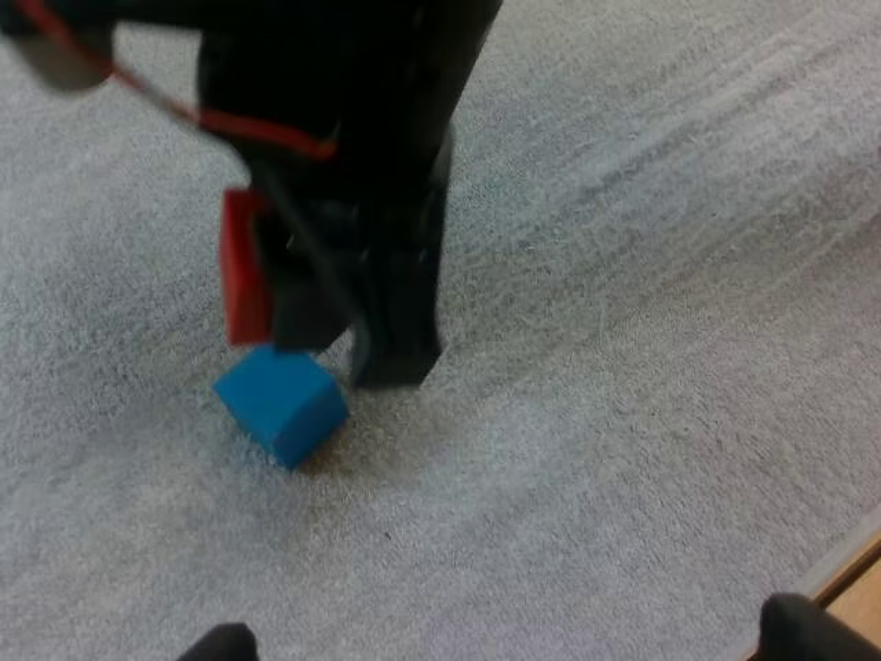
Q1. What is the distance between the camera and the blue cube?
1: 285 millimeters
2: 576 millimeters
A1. 1

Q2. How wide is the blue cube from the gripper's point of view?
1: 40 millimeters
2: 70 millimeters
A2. 1

